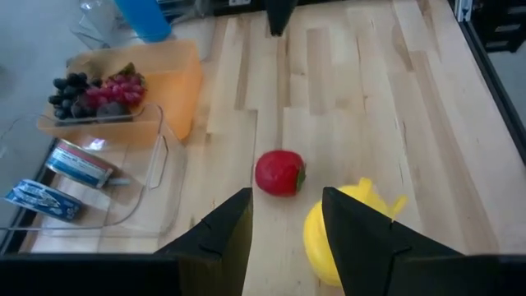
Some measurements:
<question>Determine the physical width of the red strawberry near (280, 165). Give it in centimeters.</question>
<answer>6.6 centimetres</answer>
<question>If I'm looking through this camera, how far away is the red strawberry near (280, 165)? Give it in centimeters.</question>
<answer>33.9 centimetres</answer>
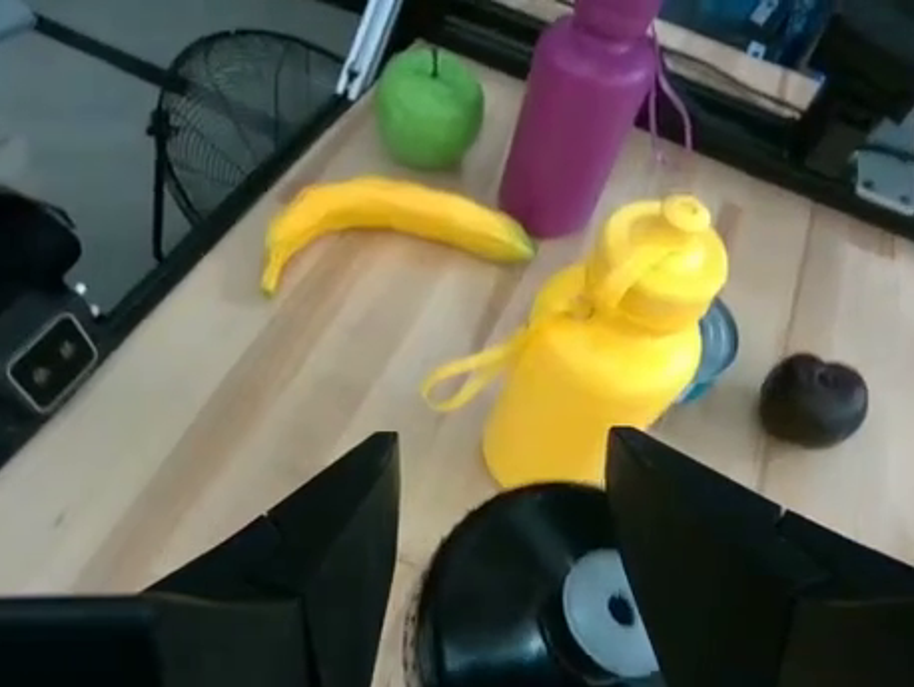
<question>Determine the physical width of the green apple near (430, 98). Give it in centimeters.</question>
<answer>7.6 centimetres</answer>
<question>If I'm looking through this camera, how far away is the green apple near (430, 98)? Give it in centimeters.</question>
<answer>44.3 centimetres</answer>
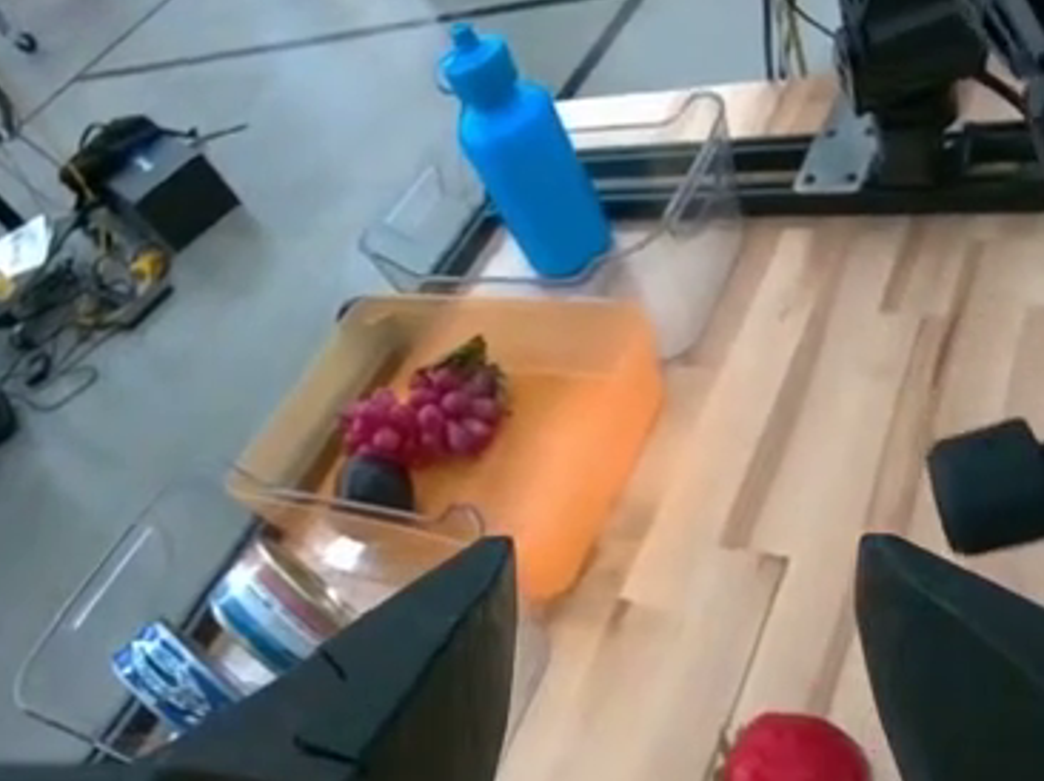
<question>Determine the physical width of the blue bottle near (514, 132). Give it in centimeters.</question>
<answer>6.9 centimetres</answer>
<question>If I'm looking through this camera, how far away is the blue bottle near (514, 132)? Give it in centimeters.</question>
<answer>64.2 centimetres</answer>
